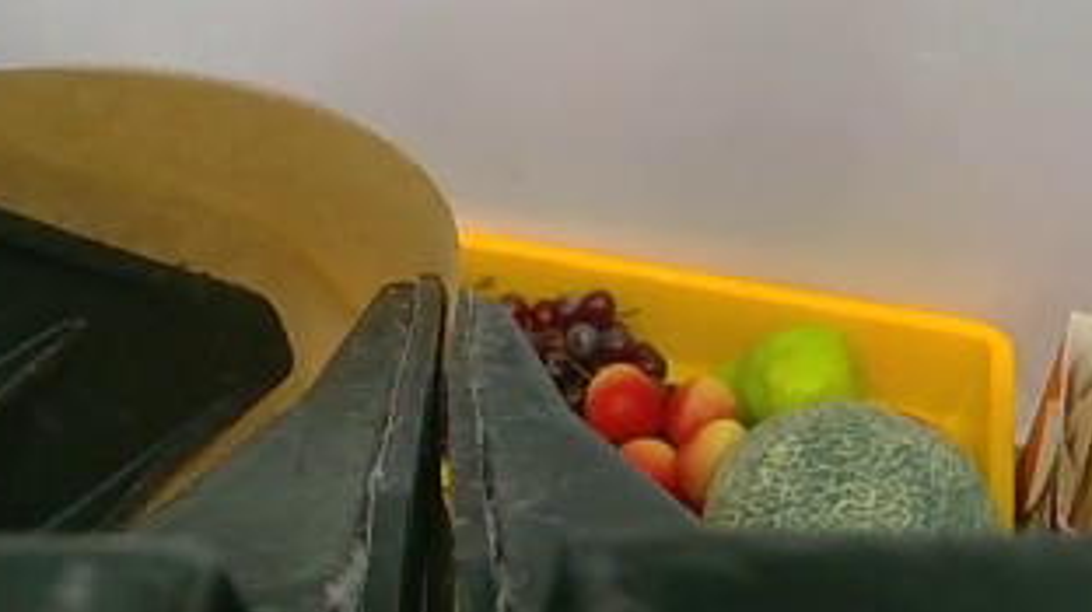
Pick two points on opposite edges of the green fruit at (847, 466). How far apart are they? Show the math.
Actual span: about 10.0 cm
Edges: (727, 464), (979, 470)
Span in pixels = sqrt((979 - 727)^2 + (470 - 464)^2) = 252 px
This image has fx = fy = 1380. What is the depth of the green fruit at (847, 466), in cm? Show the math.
Distance from the camera = focal length * actual span / span in pixels = 1380 * 10.0 / 252 = 54.8 cm
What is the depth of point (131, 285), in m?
0.178
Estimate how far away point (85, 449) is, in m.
0.173
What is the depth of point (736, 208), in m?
0.748
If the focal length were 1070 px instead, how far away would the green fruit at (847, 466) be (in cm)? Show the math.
Distance from the camera = focal length * actual span / span in pixels = 1070 * 10.0 / 252 = 42.5 cm
